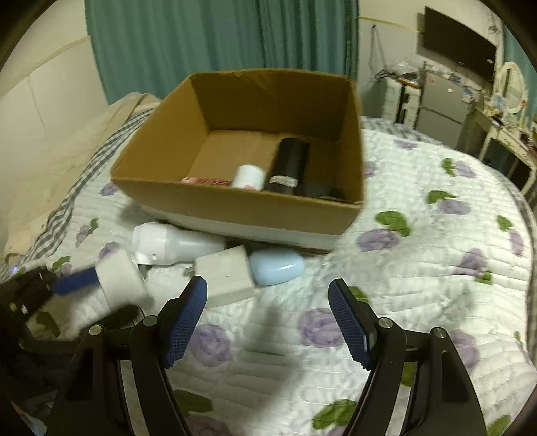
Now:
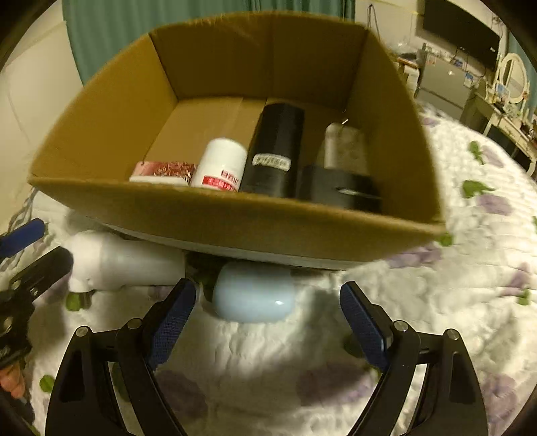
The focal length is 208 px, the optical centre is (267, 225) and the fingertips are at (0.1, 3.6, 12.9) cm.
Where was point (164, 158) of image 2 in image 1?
[203, 175]
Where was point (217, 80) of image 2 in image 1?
[241, 118]
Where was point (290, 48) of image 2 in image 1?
[296, 97]
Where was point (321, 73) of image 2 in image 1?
[320, 115]
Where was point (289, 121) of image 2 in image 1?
[297, 152]
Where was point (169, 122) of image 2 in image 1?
[204, 148]
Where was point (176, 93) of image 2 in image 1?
[209, 125]
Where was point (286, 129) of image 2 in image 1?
[294, 158]
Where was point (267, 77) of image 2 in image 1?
[280, 118]
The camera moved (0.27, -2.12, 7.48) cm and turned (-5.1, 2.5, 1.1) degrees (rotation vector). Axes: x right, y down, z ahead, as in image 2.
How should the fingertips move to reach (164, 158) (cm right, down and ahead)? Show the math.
Same point in image 1: (203, 175)
Lens distortion: too large to triangulate
Depth by eye ~ 18.0 cm
Right of the camera ~ -10.2 cm
Down from the camera ~ -6.6 cm
Offset = (right, down, depth) - fingertips = (-10.2, -6.6, 18.0) - (0.1, 3.6, 12.9) = (-10.3, -10.2, 5.1) cm
Would closing now pinch that exact spot? no
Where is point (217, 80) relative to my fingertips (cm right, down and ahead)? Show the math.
Same point in image 1: (241, 118)
Lens distortion: too large to triangulate
Depth by eye ~ 18.4 cm
Right of the camera ~ -5.6 cm
Down from the camera ~ -16.0 cm
Offset = (right, down, depth) - fingertips = (-5.6, -16.0, 18.4) - (0.1, 3.6, 12.9) = (-5.7, -19.6, 5.5) cm
Would closing now pinch that exact spot? no
